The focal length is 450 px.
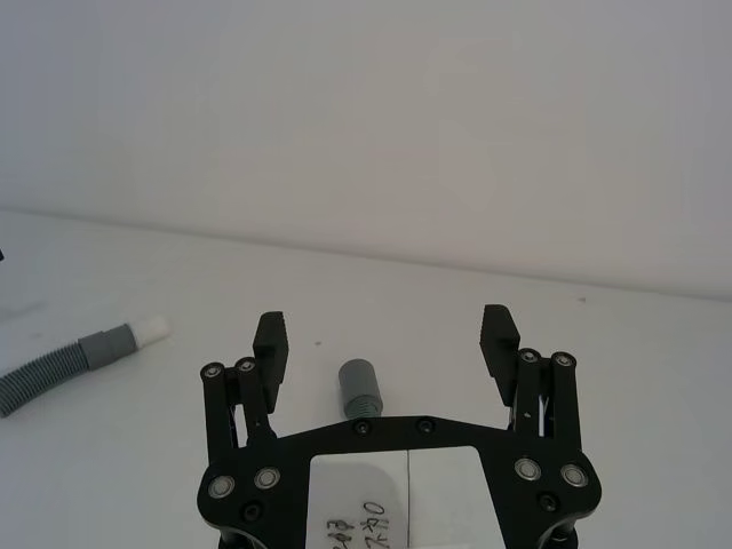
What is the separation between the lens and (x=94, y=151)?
491 mm

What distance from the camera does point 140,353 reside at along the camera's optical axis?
36.3 centimetres

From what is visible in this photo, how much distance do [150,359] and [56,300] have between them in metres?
0.135

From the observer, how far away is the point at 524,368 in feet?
0.478

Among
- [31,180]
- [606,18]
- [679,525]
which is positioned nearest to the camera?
[679,525]

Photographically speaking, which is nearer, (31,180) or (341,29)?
(341,29)

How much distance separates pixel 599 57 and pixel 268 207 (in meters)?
0.342

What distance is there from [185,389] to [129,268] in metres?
0.191

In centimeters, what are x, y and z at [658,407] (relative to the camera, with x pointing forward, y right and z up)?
(33.8, 22.0, -10.1)

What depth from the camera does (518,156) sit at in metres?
0.416

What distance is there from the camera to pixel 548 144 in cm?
40.6

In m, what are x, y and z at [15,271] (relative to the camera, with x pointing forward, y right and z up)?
(0.447, -0.355, 0.003)

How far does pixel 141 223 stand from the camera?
53.7 cm

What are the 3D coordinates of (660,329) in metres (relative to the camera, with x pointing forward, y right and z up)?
(0.415, 0.272, -0.052)

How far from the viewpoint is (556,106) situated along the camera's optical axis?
15.26 inches

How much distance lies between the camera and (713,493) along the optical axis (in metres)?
0.283

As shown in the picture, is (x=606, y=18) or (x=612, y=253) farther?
(x=612, y=253)

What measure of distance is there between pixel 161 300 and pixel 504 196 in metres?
0.343

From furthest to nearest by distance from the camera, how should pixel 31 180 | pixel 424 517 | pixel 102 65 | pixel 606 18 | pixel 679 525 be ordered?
pixel 31 180 > pixel 102 65 > pixel 606 18 > pixel 679 525 > pixel 424 517

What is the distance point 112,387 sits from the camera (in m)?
0.333

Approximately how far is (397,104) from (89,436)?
0.356m

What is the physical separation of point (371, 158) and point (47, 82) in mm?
340
